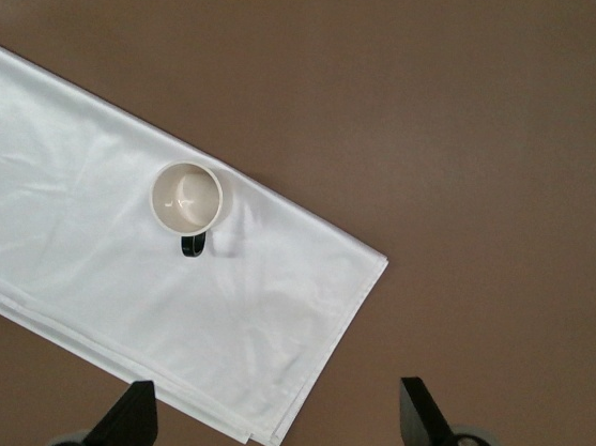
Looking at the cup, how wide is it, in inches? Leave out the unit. 4
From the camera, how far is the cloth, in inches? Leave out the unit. 24
